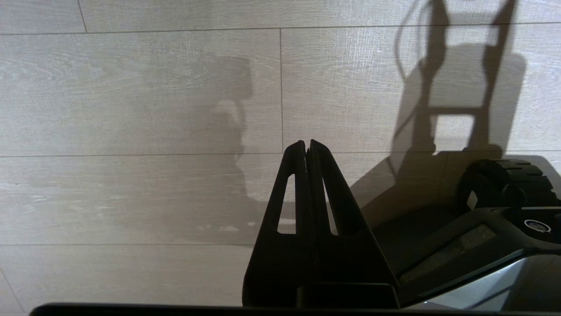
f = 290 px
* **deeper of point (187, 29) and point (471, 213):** point (187, 29)
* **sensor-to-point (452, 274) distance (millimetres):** 291
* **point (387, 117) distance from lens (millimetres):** 454
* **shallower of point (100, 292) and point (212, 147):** point (212, 147)
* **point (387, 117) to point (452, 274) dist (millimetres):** 246
